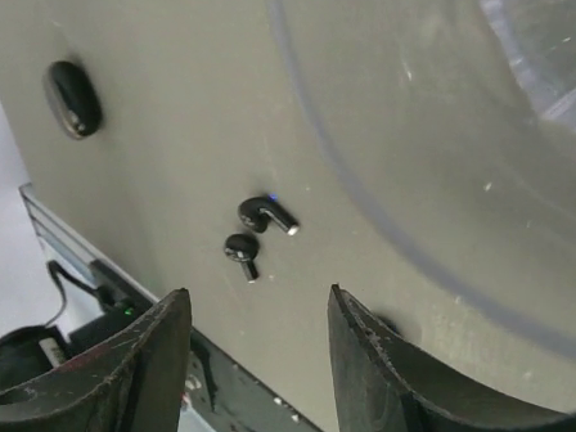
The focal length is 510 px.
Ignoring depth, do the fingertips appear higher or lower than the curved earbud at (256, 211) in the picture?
lower

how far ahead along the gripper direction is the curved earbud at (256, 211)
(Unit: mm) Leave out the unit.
82

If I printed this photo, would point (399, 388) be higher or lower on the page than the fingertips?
lower

